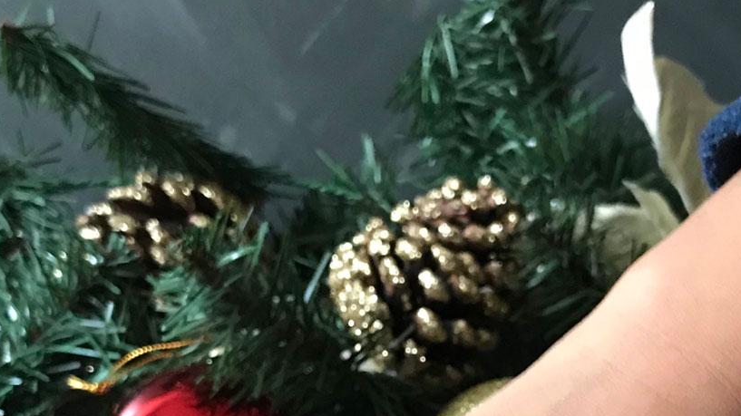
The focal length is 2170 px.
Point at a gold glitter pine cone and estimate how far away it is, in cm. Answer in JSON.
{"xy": [429, 281], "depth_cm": 49.3}
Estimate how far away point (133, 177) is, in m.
0.54
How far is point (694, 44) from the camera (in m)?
0.56
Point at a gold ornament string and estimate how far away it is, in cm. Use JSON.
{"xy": [126, 366], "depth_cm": 50.5}
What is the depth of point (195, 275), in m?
0.48
